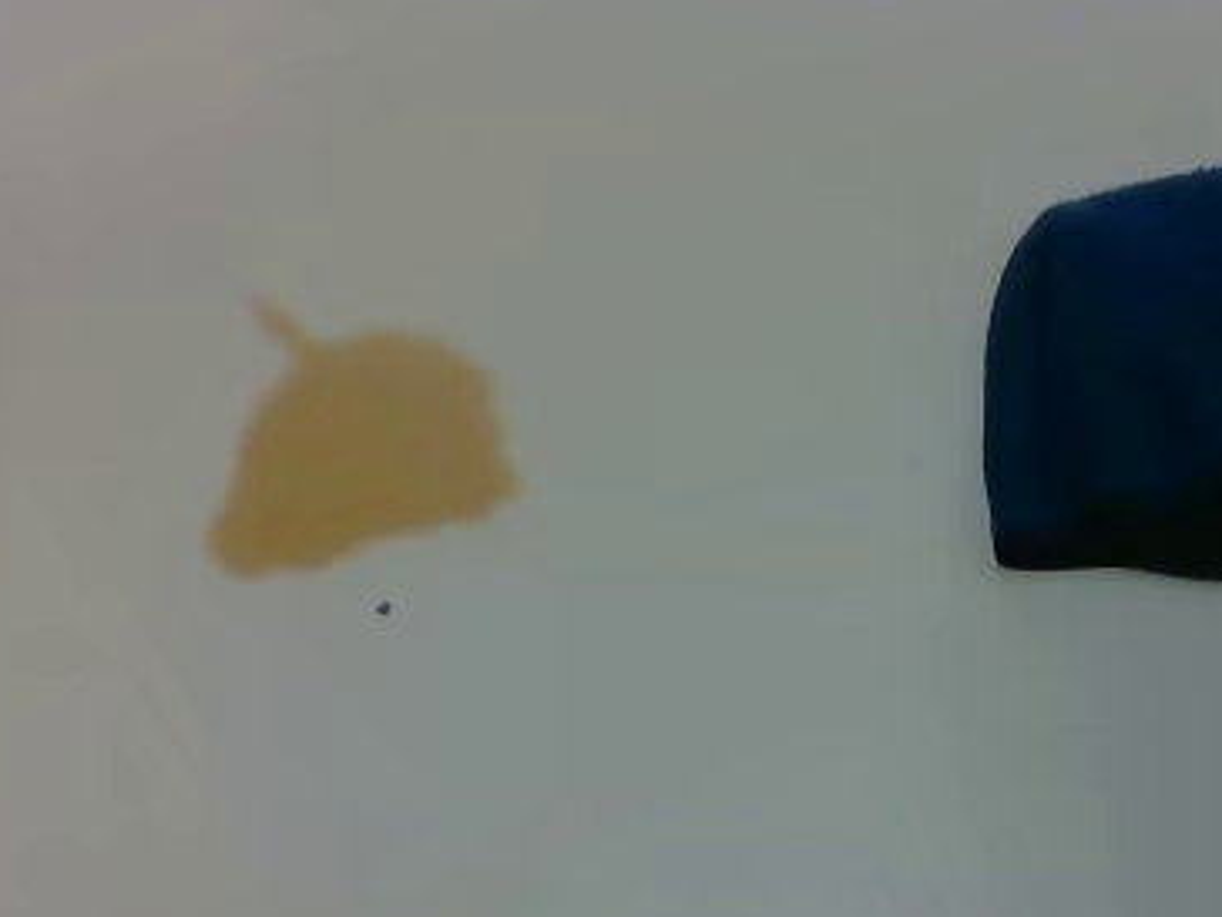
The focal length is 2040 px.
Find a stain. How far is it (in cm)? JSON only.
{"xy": [374, 445], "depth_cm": 61.2}
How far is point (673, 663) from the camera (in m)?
0.577
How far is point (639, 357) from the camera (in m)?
0.614
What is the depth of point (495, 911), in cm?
55.7
